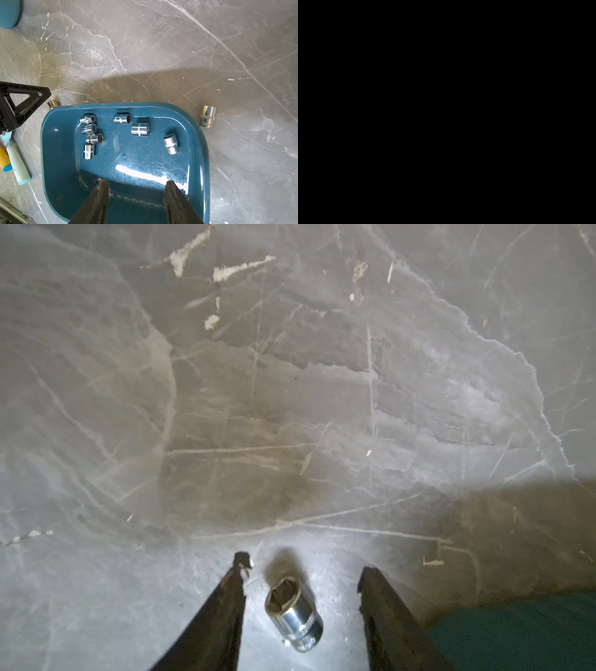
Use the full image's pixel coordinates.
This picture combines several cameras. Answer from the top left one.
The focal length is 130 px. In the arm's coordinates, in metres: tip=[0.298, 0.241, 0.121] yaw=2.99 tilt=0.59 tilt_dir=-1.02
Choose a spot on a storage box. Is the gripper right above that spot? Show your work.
Storage box: pixel (58, 138)
Spot straight below the gripper: (162, 148)
Gap right in the picture ≈ -0.179 m
Gap up in the picture ≈ 0.006 m
Picture right, in the arm's axes = (cos(yaw), sin(yaw)) = (cos(2.99), sin(2.99)) = (-0.989, 0.151)
Picture up, in the arm's axes = (-sin(yaw), cos(yaw)) = (-0.151, -0.989)
Move = gap right × picture right + gap up × picture up = -0.179 × (-0.989, 0.151) + 0.006 × (-0.151, -0.989) = (0.176, -0.033) m
Goal = tip + move = (0.298, 0.241) + (0.176, -0.033) = (0.474, 0.208) m
Distance to move = √(0.176² + (-0.033)²) = 0.179 m
Lined up (within 0.02 m)? 0.179 ≥ 0.02, so no
